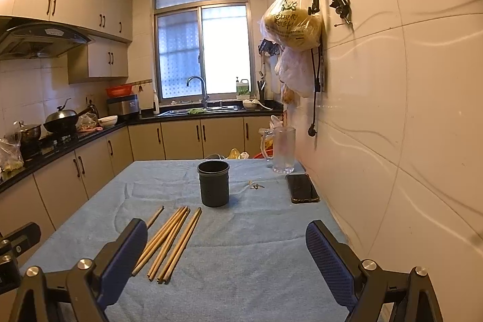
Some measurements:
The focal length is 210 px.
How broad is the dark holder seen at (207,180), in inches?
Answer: 2.8 in.
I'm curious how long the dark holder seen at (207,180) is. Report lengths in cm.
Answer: 12.7 cm.
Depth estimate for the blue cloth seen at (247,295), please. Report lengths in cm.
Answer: 28.1 cm.
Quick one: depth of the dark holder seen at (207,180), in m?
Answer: 0.511 m.
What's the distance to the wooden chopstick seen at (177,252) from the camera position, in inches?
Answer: 14.8 in.
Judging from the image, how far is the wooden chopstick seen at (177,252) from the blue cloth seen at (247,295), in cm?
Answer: 16.4 cm.
